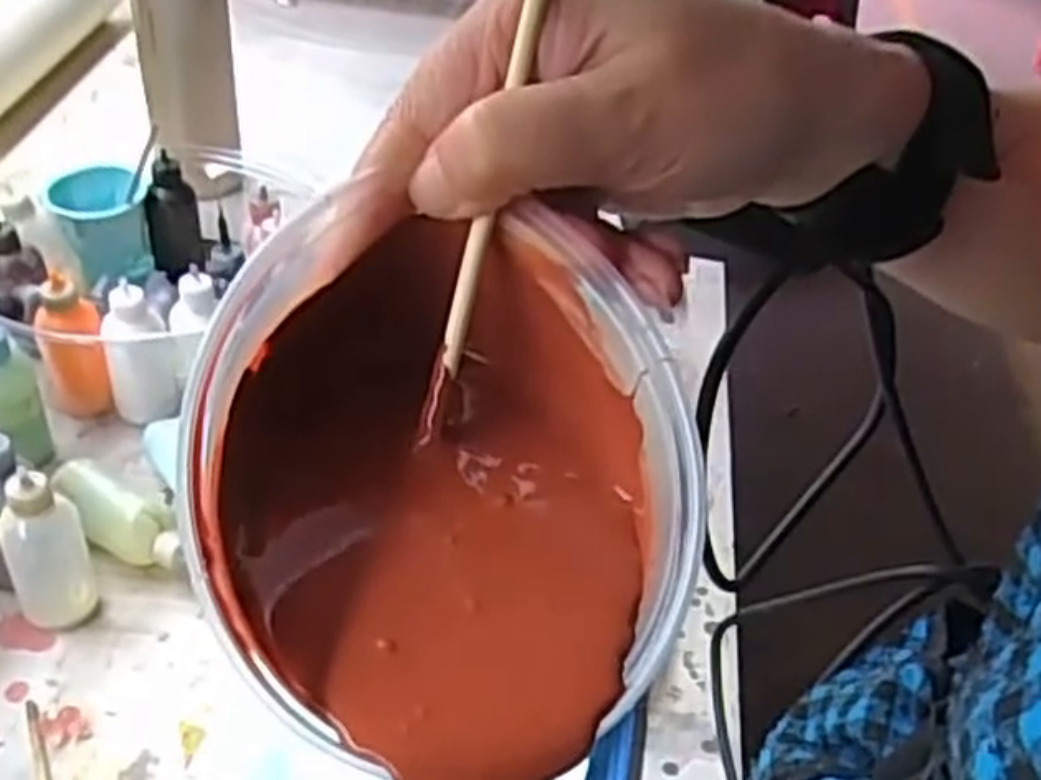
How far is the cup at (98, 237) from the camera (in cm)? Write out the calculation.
Edge pixels: (84, 166), (107, 289)
True size ≈ 8.3 cm
Size in the image = √((107 − 84)² + (289 − 166)²) = 125 px
Focal length ≈ 1130 px
Depth = focal length × true size / size in the image = 1130 × 8.3 / 125 = 75.0 cm
